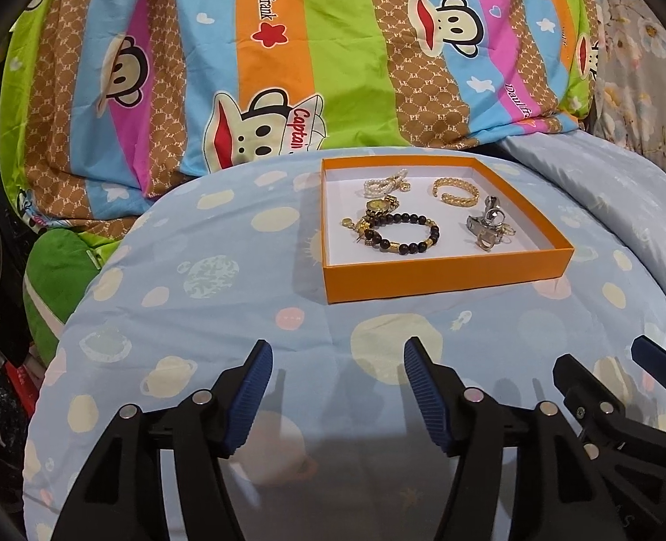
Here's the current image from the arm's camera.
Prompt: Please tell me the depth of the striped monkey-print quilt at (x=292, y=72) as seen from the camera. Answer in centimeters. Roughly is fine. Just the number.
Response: 39

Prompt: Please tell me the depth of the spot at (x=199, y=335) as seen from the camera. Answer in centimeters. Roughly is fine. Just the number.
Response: 17

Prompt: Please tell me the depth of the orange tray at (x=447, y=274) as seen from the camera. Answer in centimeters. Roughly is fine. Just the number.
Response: 17

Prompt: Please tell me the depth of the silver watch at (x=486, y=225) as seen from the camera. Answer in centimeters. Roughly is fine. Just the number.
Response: 23

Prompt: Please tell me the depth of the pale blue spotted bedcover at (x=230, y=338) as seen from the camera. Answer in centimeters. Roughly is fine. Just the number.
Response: 17

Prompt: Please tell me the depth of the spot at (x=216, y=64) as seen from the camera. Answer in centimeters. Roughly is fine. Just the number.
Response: 34

